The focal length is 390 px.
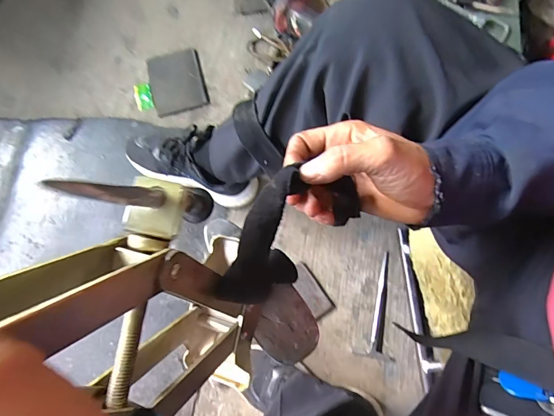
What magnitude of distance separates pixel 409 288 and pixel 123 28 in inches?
31.52

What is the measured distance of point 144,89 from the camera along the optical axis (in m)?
0.82

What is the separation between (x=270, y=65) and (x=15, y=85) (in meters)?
0.53

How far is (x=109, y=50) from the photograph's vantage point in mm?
843

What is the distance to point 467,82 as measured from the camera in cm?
37.3

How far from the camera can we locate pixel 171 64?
2.751 ft

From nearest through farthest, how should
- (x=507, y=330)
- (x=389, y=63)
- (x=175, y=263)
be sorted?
1. (x=175, y=263)
2. (x=507, y=330)
3. (x=389, y=63)

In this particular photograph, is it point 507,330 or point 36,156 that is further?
point 36,156

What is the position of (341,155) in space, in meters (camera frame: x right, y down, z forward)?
(0.046, -0.038, 0.281)

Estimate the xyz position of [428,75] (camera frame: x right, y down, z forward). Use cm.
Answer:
(14.6, -12.8, 37.8)

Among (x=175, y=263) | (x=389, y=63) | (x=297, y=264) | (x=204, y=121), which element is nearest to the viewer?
(x=175, y=263)

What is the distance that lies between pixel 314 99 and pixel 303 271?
0.36 meters

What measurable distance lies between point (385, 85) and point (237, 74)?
516 millimetres

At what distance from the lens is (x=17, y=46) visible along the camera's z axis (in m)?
0.84

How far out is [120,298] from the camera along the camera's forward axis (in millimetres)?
196

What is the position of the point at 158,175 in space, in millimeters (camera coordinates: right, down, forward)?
(-223, -61, 734)

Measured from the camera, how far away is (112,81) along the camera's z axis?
83.0 cm

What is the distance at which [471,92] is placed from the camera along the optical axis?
37.2 centimetres

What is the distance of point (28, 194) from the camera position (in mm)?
744

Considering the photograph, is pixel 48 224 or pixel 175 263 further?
pixel 48 224

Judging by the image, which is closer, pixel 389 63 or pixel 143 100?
pixel 389 63

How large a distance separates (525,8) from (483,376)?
0.69 m

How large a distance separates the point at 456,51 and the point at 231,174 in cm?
36.4
